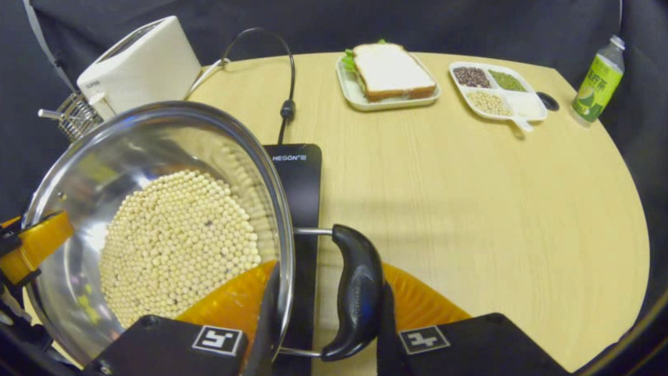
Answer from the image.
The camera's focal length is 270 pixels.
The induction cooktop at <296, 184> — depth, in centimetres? The depth is 23.9cm.
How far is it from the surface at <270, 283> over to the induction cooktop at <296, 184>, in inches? Straight line: 5.5in.
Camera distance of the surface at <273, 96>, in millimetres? Around 396mm.
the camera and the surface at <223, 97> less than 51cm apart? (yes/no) yes
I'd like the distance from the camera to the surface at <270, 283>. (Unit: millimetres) Somewhere near 110mm.
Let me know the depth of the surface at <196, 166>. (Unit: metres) Looks like 0.211m.
